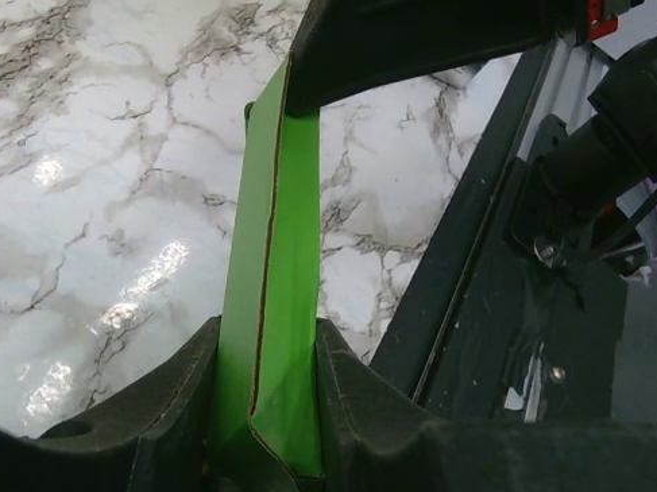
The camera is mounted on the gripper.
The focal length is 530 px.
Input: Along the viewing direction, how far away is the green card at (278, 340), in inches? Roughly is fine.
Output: Depth: 5 inches.
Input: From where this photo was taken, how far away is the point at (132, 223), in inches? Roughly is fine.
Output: Its depth is about 10 inches.
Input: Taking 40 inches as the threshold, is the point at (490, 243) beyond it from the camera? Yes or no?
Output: no
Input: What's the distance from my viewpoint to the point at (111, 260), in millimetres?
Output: That's 248 millimetres.
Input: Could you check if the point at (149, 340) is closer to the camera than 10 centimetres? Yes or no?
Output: no
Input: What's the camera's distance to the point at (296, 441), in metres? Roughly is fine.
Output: Its depth is about 0.10 metres.
